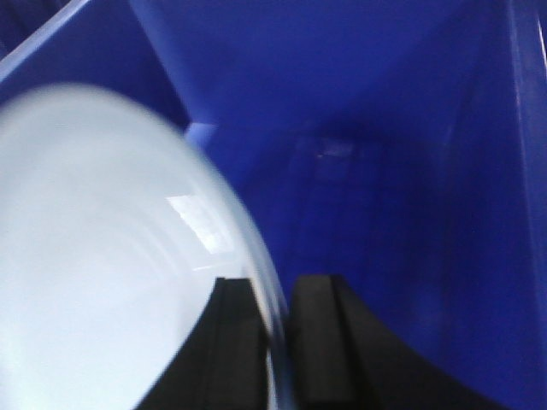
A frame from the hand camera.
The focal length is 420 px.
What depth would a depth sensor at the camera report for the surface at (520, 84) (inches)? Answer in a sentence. The camera depth at the surface at (520, 84) is 9.4 inches.
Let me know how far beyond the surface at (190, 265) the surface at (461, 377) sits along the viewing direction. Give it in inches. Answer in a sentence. The distance from the camera to the surface at (461, 377) exceeds that to the surface at (190, 265) by 5.0 inches.
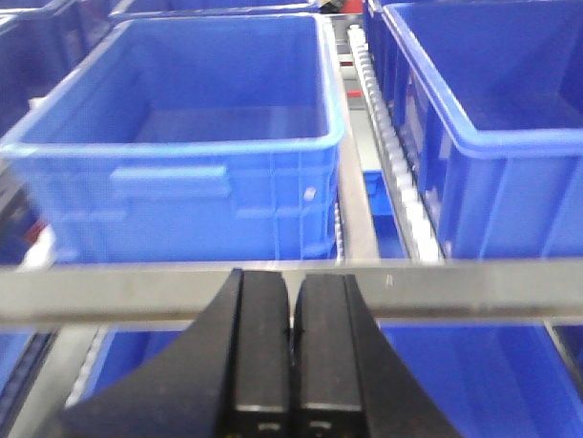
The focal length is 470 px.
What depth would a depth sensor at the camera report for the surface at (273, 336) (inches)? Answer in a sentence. The camera depth at the surface at (273, 336) is 3.8 inches.
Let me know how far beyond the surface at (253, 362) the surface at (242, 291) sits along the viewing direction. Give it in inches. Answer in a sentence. The distance from the camera to the surface at (242, 291) exceeds that to the surface at (253, 362) by 1.0 inches.
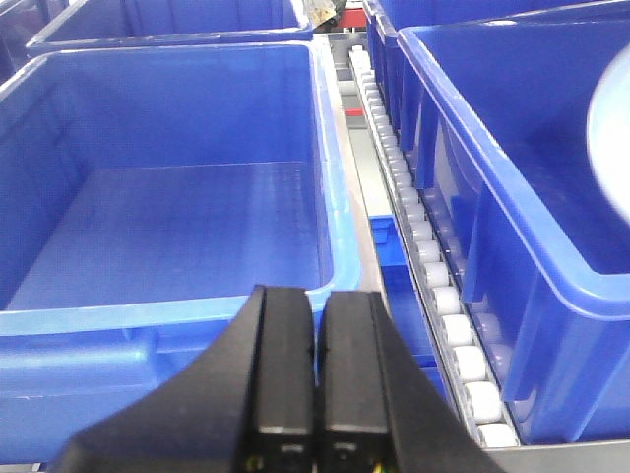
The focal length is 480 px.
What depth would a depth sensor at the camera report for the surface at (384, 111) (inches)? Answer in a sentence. The camera depth at the surface at (384, 111) is 32.5 inches.
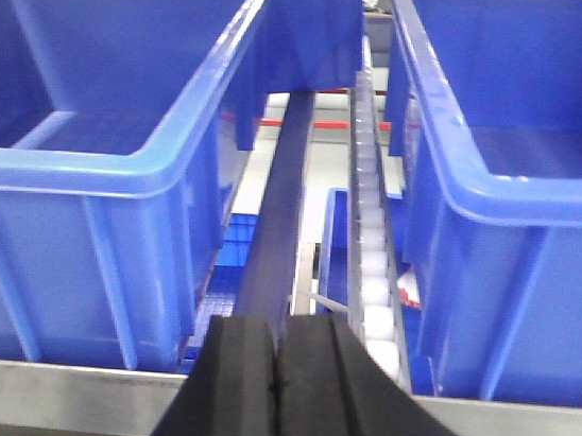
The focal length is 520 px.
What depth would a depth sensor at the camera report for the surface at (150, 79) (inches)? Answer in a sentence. The camera depth at the surface at (150, 79) is 26.9 inches.
